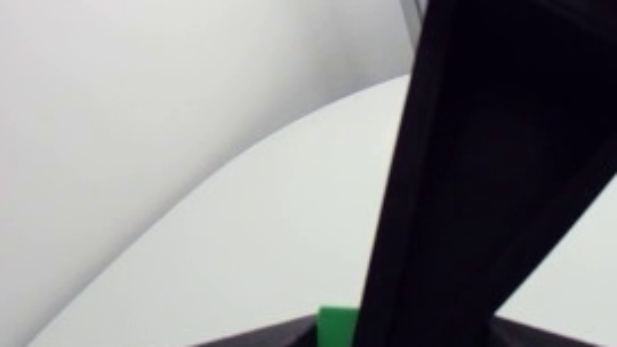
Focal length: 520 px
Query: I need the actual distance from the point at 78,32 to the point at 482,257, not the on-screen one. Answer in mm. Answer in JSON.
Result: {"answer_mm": 698}
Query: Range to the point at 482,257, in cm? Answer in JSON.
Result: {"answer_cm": 7.7}
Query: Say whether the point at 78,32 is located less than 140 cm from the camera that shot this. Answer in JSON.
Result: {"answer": true}
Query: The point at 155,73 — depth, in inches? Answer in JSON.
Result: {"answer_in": 29.3}
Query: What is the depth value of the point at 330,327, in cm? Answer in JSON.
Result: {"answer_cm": 10.2}
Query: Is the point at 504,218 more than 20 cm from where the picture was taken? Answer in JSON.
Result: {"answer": false}
